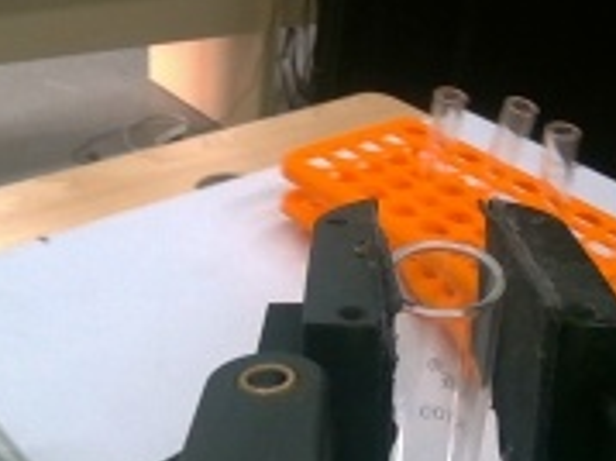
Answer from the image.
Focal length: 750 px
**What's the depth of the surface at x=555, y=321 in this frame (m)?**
~0.076 m

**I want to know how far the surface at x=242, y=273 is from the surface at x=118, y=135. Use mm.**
~1717 mm

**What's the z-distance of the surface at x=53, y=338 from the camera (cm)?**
~36.7 cm

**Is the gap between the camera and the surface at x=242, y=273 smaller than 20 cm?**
No

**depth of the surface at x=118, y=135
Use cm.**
~205.8 cm

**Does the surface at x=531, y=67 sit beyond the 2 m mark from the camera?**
No

